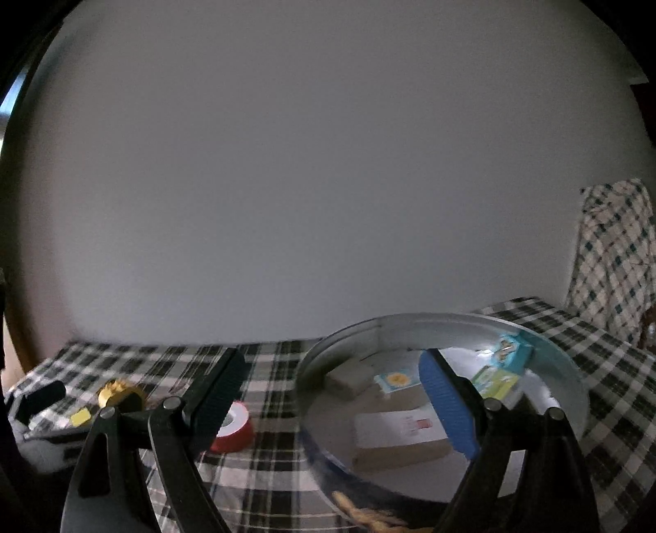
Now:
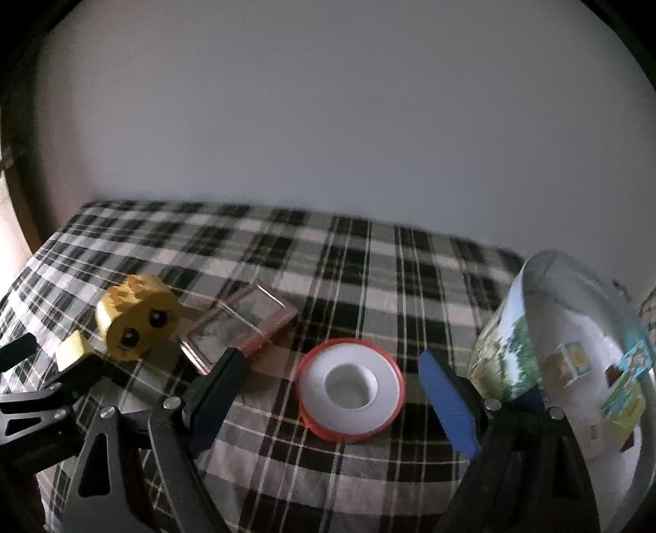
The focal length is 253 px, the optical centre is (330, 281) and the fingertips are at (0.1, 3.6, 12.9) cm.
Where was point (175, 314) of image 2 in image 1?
[143, 400]
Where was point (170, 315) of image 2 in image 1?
[142, 403]
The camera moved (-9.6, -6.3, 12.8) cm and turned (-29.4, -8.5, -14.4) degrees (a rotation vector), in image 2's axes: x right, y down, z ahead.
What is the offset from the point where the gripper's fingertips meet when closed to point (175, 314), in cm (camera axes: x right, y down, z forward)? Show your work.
Match in image 1: (143, 400)
Lens distortion: too large to triangulate
Estimated depth ~ 14.5 cm
Right of the camera ~ -10.3 cm
Down from the camera ~ 2.2 cm
From the fingertips = (right, down, depth) - fingertips = (-10.3, 2.2, 14.5) - (0.1, 3.6, 12.9) = (-10.4, -1.4, 1.6) cm
Between the fingers? no
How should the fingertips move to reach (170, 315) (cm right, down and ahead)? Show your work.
Match in image 1: (142, 403)
Lens distortion: too large to triangulate
Estimated depth ~ 14.2 cm
Right of the camera ~ -10.6 cm
Down from the camera ~ 2.3 cm
From the fingertips = (right, down, depth) - fingertips = (-10.6, 2.3, 14.2) - (0.1, 3.6, 12.9) = (-10.7, -1.3, 1.3) cm
Between the fingers? no
